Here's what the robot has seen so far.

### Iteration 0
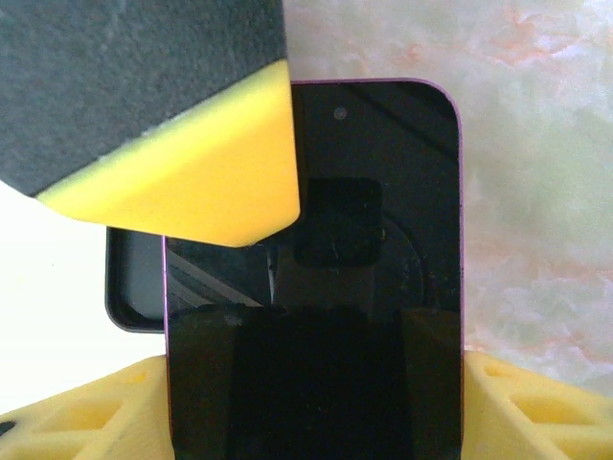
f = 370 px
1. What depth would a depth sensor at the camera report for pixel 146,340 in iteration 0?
It's 16.5 cm away.

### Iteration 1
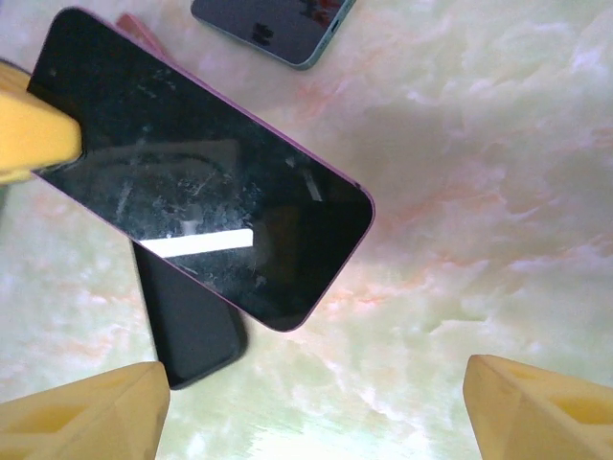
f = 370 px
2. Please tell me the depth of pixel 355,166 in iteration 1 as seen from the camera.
About 22.4 cm.

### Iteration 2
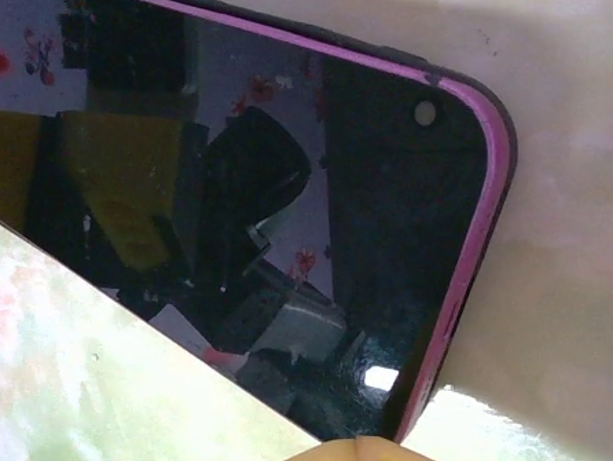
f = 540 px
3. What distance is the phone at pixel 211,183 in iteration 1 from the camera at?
Roughly 14.7 cm.

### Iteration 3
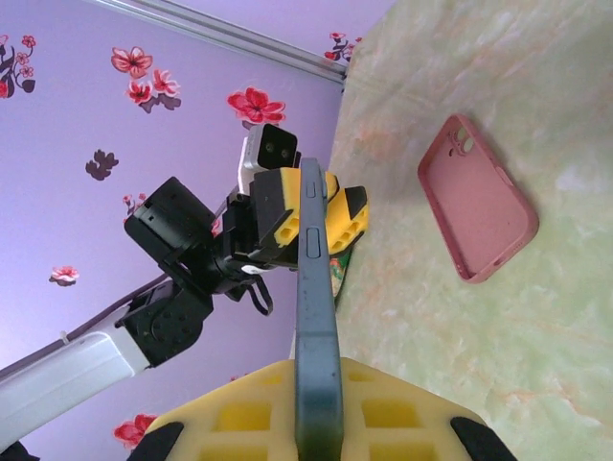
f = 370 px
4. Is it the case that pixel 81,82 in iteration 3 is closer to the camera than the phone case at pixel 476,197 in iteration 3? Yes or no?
no

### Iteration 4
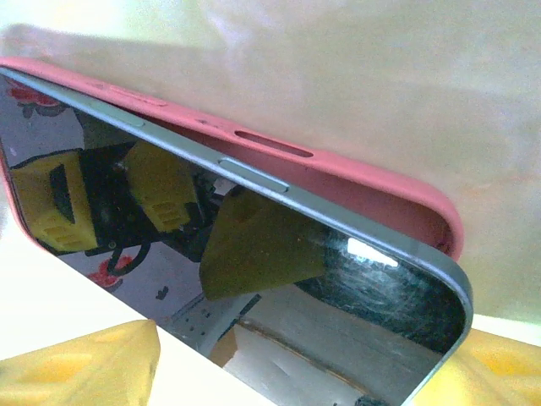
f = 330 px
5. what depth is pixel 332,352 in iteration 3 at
Roughly 7.1 cm from the viewpoint.
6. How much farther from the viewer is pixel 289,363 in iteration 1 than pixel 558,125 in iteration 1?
4.5 cm, approximately.
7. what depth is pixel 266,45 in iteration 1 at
The camera is 26.7 cm from pixel 266,45 in iteration 1.
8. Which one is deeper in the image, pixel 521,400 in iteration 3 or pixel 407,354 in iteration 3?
That's pixel 407,354 in iteration 3.
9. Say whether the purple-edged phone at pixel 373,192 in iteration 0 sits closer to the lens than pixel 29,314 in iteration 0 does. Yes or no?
yes
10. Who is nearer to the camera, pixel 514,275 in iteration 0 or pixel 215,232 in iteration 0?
I'd say pixel 215,232 in iteration 0.
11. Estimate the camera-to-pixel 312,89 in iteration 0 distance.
It's 8.6 cm away.
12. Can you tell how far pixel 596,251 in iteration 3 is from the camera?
Its depth is about 21.0 cm.
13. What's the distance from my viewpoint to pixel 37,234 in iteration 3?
Maybe 64.9 cm.
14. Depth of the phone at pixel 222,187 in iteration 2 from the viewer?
I'd say 11.2 cm.
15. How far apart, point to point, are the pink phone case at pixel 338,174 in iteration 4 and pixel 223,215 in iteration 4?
approx 3.1 cm
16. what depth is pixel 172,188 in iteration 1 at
That's 15.0 cm.
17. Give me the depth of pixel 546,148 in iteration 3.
The depth is 25.5 cm.
